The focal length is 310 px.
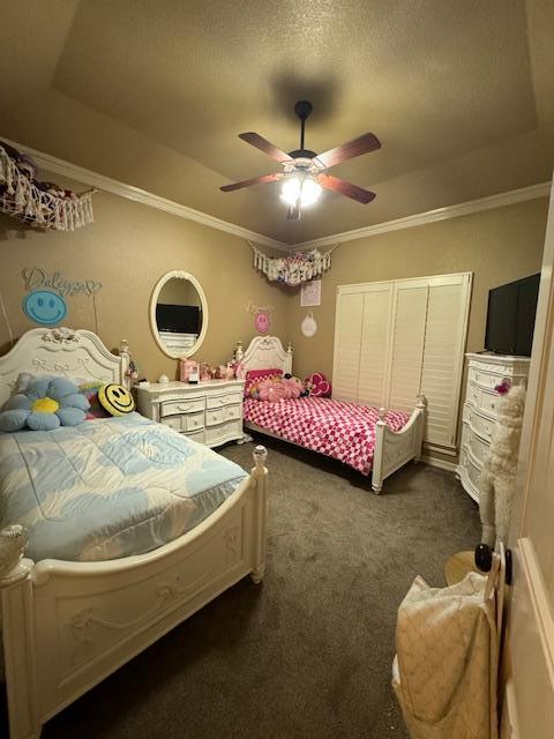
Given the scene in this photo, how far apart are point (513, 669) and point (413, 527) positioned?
1726 mm

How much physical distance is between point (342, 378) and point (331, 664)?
3.05 metres

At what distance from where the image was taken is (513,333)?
2279mm

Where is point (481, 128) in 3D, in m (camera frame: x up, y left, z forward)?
(1.63, -1.38, 2.06)

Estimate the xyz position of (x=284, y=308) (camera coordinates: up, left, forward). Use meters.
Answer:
(0.91, -0.11, 4.58)

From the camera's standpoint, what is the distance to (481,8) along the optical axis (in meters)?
1.35

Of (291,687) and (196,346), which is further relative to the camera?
(196,346)

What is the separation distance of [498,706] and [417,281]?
10.8 ft

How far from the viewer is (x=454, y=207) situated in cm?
302

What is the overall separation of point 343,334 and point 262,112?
98.9 inches

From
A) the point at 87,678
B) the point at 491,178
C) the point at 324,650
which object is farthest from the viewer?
the point at 491,178

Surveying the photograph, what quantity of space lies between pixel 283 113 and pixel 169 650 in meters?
3.02

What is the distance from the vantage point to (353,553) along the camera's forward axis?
191 cm

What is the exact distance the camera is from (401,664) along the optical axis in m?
0.83

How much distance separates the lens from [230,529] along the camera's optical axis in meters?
1.47

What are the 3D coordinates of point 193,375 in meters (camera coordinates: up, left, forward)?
(-0.07, 0.90, 3.29)

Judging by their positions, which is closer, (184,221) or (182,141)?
(182,141)

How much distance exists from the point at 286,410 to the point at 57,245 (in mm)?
2588

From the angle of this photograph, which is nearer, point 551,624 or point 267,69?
point 551,624

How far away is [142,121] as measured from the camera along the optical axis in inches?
84.3

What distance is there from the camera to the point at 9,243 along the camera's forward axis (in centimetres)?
239

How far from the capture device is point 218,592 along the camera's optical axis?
147cm

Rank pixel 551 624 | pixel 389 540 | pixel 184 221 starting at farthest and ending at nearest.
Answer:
1. pixel 184 221
2. pixel 389 540
3. pixel 551 624
